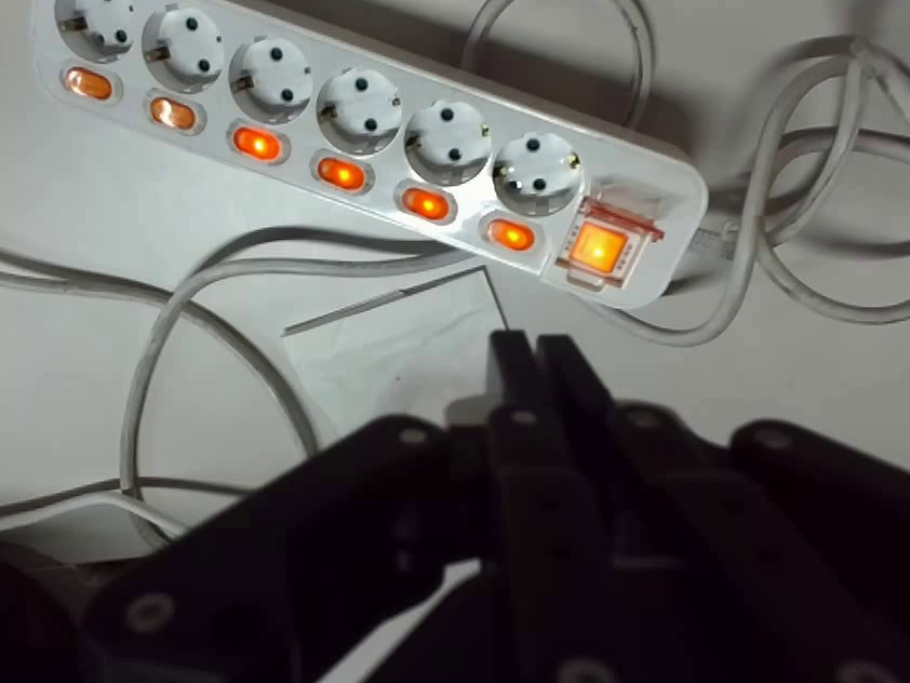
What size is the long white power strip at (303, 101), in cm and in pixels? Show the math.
Actual span ~ 31.4 cm
Endpoints: (32, 0), (687, 244)
Apparent span = sqrt((687 - 32)**2 + (244 - 0)**2) = 699 px
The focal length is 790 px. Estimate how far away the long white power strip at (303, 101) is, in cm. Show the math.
Depth = focal length * actual span / apparent span = 790 * 31.4 / 699 = 35.5 cm
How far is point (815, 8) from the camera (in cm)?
36.1
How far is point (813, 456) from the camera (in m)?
0.118
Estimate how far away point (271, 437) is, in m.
0.497
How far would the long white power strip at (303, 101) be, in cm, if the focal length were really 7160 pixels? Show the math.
Depth = focal length * actual span / apparent span = 7160 * 31.4 / 699 = 321.6 cm
